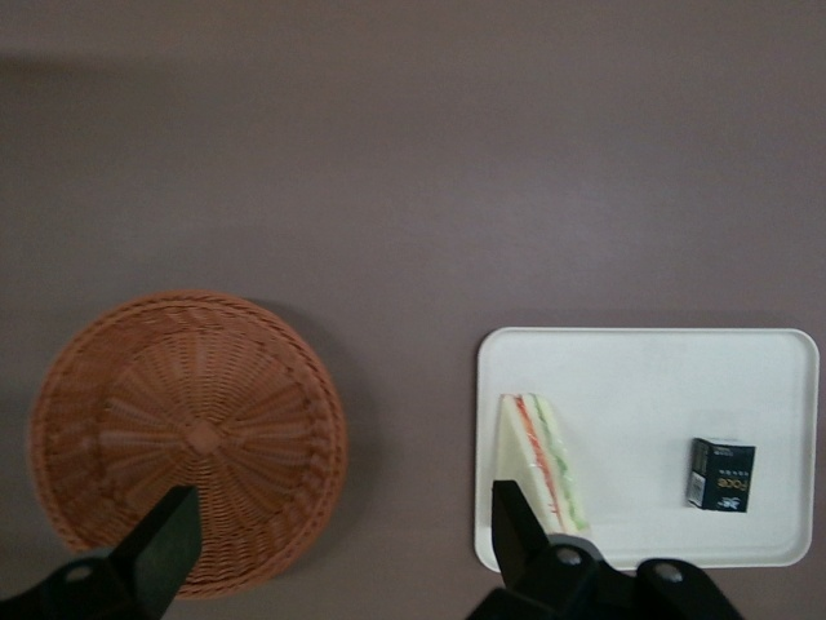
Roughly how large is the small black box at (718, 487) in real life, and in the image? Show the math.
Physical size ≈ 7.3 cm
Opposite edges: (715, 511), (724, 444)
Apparent size = sqrt((724 - 715)^2 + (511 - 444)^2) = 68 px
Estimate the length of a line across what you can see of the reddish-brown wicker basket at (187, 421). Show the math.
Physical size ≈ 29.1 cm
Opposite edges: (46, 375), (334, 503)
Apparent size = sqrt((334 - 46)^2 + (503 - 375)^2) = 315 px
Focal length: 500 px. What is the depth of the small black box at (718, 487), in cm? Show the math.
Depth = focal length * physical size / apparent size = 500 * 7.3 / 68 = 53.7 cm
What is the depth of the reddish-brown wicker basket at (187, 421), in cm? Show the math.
Depth = focal length * physical size / apparent size = 500 * 29.1 / 315 = 46.2 cm
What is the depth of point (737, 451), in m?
0.532
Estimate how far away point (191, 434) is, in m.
0.506
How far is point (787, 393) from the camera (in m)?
0.554
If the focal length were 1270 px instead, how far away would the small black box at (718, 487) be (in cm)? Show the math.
Depth = focal length * physical size / apparent size = 1270 * 7.3 / 68 = 136.3 cm
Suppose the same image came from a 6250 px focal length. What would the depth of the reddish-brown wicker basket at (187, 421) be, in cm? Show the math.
Depth = focal length * physical size / apparent size = 6250 * 29.1 / 315 = 577.4 cm
